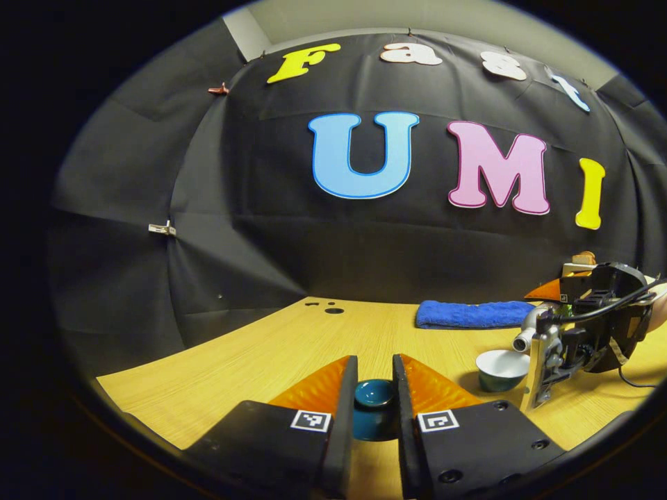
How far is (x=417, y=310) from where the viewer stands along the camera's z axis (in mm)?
551

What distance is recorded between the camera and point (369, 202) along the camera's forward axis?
2.055ft

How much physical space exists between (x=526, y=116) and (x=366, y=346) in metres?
0.993

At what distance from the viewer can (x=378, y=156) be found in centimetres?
59.3

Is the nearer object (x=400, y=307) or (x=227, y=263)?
(x=400, y=307)

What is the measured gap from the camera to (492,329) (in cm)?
38.6

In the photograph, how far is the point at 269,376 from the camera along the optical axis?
0.813ft

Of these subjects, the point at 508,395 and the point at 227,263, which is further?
the point at 227,263

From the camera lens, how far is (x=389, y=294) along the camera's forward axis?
2.213ft

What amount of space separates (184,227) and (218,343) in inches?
18.19

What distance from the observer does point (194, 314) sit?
61.8 centimetres

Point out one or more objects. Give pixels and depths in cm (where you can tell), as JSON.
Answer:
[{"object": "folded blue towel", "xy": [473, 314], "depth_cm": 44.9}, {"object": "wooden table", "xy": [265, 354], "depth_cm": 31.4}, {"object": "water bottle", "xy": [529, 333]}, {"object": "teacup lid", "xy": [374, 393], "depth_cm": 9.9}]

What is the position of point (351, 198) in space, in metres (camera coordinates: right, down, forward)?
(0.048, -0.169, 0.633)

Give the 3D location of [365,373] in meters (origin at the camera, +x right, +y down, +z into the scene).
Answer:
(0.037, 0.196, 0.266)

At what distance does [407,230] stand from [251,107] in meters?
0.773

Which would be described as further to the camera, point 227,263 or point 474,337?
point 227,263

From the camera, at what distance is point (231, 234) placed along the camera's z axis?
70.8cm

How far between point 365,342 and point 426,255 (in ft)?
1.187
